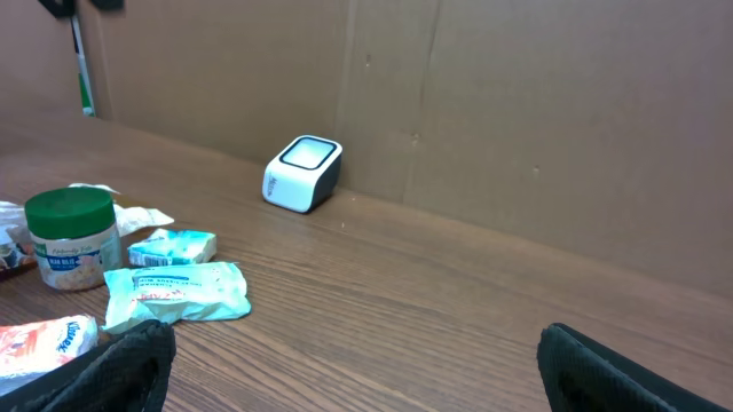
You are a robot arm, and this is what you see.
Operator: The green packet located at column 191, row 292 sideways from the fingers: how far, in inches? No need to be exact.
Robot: left by 6 inches
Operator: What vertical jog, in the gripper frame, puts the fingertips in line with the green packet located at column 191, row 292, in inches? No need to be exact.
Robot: down by 6 inches
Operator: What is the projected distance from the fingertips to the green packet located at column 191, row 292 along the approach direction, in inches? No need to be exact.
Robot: 8 inches
